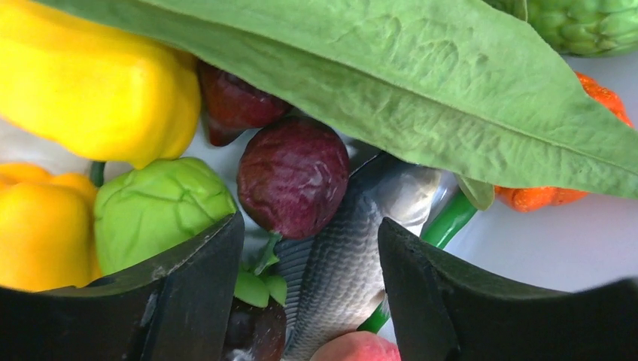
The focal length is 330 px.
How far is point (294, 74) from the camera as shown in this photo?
4.36 inches

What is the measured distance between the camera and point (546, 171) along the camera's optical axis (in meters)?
0.141

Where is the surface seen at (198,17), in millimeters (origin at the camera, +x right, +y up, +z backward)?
(-31, 44, -86)

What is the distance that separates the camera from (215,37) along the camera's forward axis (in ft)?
0.316

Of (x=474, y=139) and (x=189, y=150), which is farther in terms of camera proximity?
(x=189, y=150)

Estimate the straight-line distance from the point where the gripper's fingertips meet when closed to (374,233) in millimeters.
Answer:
41

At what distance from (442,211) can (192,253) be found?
166 mm

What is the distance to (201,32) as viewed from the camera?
9.5 centimetres

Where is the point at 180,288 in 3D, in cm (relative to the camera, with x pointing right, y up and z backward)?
(-3.4, -2.7, -8.3)

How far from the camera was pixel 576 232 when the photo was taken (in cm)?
16.6

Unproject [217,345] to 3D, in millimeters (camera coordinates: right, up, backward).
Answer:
(-34, -58, -116)

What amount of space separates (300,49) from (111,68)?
0.066 meters

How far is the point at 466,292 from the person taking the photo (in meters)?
0.066

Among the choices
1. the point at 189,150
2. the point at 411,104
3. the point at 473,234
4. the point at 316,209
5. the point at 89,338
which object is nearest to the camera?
the point at 89,338

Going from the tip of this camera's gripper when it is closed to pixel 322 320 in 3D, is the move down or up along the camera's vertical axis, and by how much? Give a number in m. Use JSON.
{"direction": "down", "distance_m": 0.061}

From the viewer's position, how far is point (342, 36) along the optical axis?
9.8 cm

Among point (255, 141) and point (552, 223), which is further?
point (552, 223)

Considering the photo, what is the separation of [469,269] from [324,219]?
0.076 meters

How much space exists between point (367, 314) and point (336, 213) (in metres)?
0.068

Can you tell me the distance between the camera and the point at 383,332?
21.5 centimetres

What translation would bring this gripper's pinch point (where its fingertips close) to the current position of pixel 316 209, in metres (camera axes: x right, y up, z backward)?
(0.003, 0.007, 0.005)

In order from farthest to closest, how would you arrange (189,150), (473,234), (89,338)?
(473,234) → (189,150) → (89,338)

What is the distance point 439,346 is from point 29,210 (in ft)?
0.503

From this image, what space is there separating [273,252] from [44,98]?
0.124m

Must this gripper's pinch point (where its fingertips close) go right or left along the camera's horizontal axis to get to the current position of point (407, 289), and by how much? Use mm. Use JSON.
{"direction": "right", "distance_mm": 31}

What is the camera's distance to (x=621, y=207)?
15.4 cm
